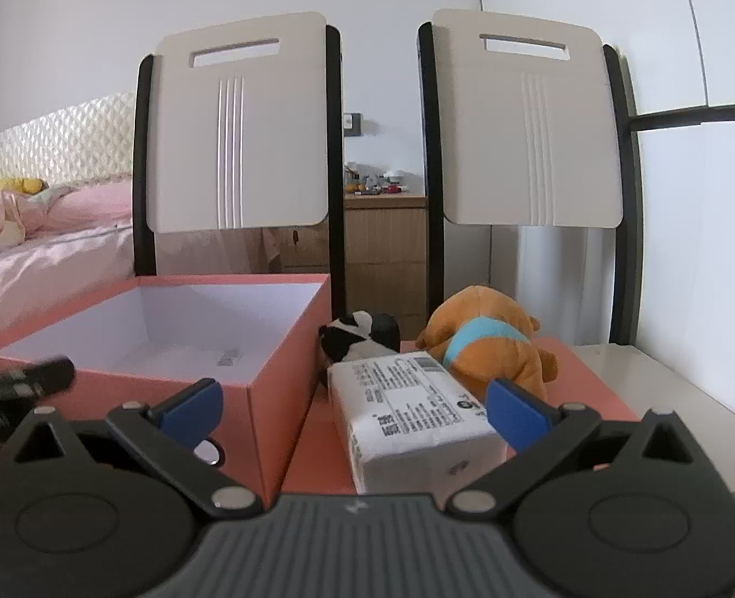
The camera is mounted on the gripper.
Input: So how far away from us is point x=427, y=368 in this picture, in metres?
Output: 0.302 metres.
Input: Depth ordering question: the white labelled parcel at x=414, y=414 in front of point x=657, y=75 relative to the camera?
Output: Yes.
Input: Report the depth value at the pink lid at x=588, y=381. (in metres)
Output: 0.386 metres.
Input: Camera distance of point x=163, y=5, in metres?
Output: 1.199 metres.
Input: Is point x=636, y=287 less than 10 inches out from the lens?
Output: No.
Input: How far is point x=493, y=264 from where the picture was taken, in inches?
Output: 58.0 inches.
